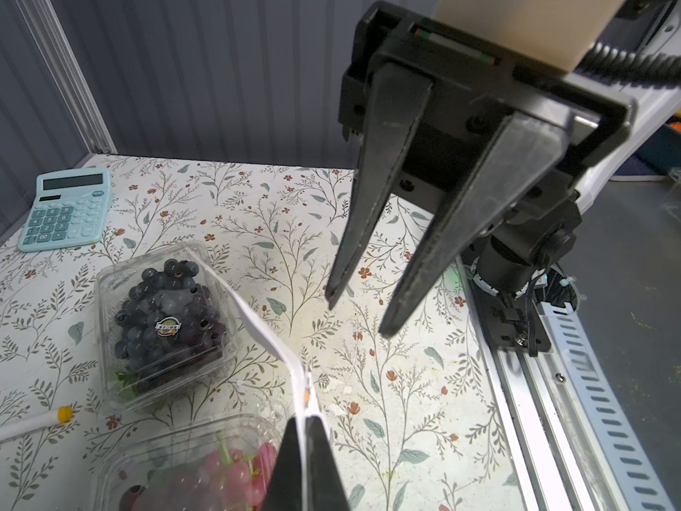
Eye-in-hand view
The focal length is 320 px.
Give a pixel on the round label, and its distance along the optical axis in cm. (166,327), 30.2 centimeters
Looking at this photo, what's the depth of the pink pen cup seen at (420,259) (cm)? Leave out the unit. No pink pen cup visible
